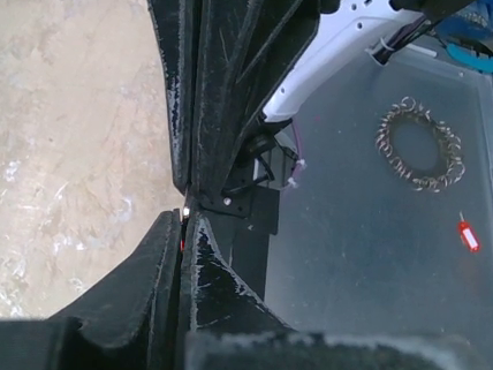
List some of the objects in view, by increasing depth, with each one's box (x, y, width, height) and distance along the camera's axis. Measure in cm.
red key tag: [457, 213, 22, 39], 76.9 cm
coiled metal ring: [376, 97, 89, 95], 81.4 cm

